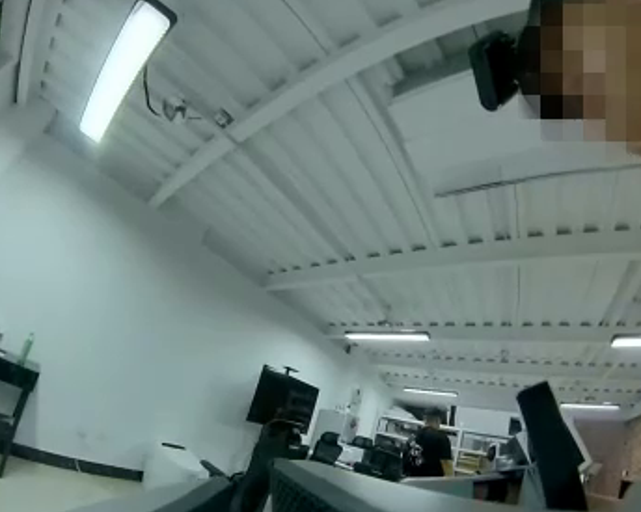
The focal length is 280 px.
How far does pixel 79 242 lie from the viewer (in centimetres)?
195.5

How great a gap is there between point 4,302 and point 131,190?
1.607 m

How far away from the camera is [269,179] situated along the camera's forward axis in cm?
232.2

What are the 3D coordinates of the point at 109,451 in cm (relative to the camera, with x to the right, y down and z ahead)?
(-187.8, 172.9, 165.6)

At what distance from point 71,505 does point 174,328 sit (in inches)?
74.53

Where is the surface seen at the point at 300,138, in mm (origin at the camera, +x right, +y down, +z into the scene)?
(-116, -845, 2056)

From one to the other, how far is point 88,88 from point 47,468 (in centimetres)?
319.9

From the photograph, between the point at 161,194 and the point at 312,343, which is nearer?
the point at 161,194

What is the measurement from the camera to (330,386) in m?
4.703

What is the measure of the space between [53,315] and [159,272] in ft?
3.672

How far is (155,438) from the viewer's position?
2.064 metres

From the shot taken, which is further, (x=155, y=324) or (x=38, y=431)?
(x=155, y=324)

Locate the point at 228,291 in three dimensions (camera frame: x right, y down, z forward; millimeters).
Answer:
(-1097, 402, 3250)

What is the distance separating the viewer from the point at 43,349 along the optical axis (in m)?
1.492

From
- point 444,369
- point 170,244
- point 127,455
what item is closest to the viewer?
point 127,455

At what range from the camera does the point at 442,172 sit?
5.631 ft

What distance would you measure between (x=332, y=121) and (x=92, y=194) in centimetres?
218.0

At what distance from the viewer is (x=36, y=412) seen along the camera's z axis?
1279 mm

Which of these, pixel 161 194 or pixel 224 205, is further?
pixel 224 205

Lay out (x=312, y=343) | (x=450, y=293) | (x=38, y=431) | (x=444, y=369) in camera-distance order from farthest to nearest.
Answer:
(x=444, y=369), (x=312, y=343), (x=450, y=293), (x=38, y=431)

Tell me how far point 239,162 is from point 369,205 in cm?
112.9

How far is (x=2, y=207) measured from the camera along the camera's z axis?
1453 millimetres

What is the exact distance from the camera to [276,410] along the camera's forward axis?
306.4cm
